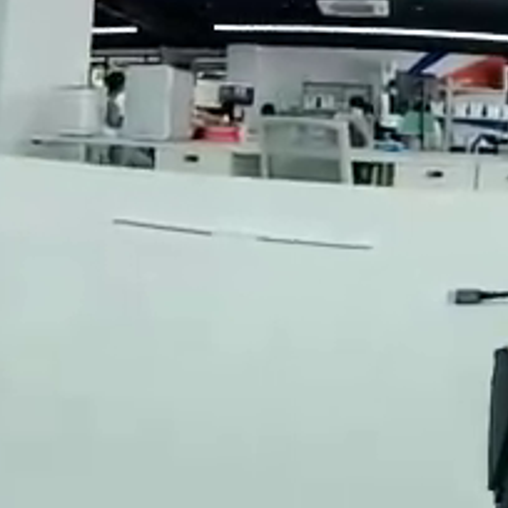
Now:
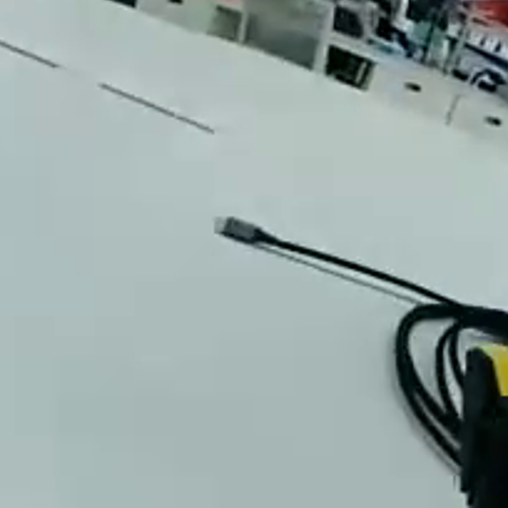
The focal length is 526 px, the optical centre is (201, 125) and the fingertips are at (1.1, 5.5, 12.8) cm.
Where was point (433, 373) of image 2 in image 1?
out of view
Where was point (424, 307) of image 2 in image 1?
out of view
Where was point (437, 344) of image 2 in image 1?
out of view
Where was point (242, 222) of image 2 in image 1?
[466, 290]
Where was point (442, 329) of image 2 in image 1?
out of view
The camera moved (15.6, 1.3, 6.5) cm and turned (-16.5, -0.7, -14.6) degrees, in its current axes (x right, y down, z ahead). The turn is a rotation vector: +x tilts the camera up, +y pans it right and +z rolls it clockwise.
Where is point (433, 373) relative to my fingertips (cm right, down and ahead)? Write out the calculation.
In image 1: out of view, so can't triangulate
Depth ≈ 21.8 cm
Right of the camera ≈ 11.3 cm
Down from the camera ≈ 12.1 cm
From the fingertips = (right, down, depth) - fingertips = (11.3, 12.1, 21.8) - (1.1, 5.5, 12.8) = (10.2, 6.6, 9.0) cm
Would the fingertips close on that exact spot? no
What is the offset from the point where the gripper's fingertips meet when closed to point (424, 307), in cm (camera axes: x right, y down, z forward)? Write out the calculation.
In image 1: out of view, so can't triangulate
Depth ≈ 26.3 cm
Right of the camera ≈ 12.5 cm
Down from the camera ≈ 10.2 cm
From the fingertips = (right, down, depth) - fingertips = (12.5, 10.2, 26.3) - (1.1, 5.5, 12.8) = (11.4, 4.7, 13.5) cm
Would the fingertips close on that exact spot? no
